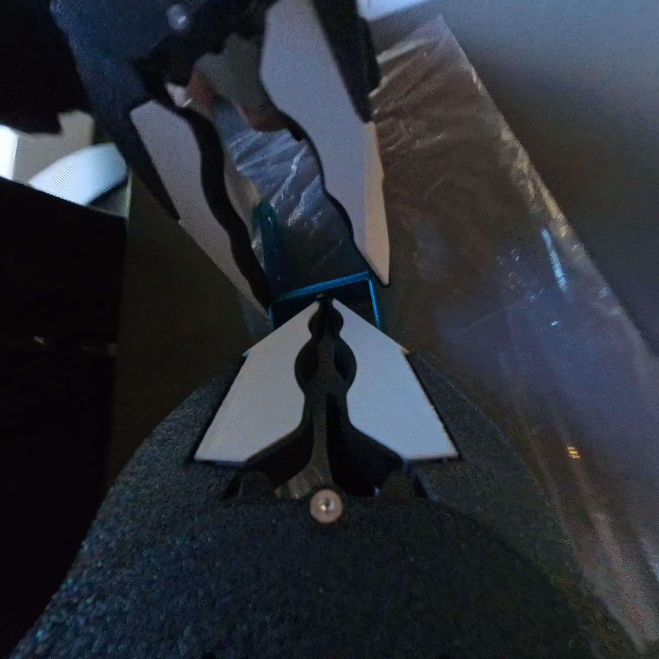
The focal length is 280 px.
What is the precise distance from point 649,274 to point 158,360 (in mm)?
276

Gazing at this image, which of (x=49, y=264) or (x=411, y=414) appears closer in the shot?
(x=411, y=414)

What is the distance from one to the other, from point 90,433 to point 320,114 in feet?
0.790

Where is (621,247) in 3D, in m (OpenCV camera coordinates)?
(0.132, -0.037, 0.125)

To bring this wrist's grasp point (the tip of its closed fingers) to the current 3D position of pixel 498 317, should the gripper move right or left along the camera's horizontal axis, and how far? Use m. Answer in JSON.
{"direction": "right", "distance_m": 0.084}

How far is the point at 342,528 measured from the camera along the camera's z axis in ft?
0.159

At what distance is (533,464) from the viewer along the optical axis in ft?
0.404

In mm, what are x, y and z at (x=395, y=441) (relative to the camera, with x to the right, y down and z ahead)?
(16, 27, 67)

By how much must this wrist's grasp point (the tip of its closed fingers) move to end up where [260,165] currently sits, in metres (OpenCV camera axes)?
(-0.047, -0.099, 0.041)

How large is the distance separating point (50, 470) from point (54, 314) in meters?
0.102

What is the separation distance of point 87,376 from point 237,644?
0.228 meters

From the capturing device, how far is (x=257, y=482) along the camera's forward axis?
0.192ft

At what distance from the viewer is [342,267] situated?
6.47 inches

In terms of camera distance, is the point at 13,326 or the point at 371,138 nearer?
the point at 371,138

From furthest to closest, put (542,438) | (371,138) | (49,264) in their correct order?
(49,264), (542,438), (371,138)

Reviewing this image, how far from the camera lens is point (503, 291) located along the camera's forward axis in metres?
0.137

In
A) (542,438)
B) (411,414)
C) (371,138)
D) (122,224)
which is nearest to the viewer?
(411,414)

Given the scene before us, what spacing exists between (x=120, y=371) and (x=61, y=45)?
0.836 feet

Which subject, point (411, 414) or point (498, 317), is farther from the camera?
point (498, 317)

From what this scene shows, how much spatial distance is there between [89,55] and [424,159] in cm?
15.3

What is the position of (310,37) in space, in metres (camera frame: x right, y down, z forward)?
(-0.006, -0.091, 0.086)

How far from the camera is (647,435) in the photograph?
113 millimetres

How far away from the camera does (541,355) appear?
12.8 cm

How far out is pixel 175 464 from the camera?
62mm

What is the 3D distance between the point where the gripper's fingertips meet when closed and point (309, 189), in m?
0.080

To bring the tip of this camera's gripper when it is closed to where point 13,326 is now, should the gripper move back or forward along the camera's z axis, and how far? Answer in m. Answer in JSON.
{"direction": "forward", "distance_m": 0.021}

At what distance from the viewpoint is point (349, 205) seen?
0.109 metres
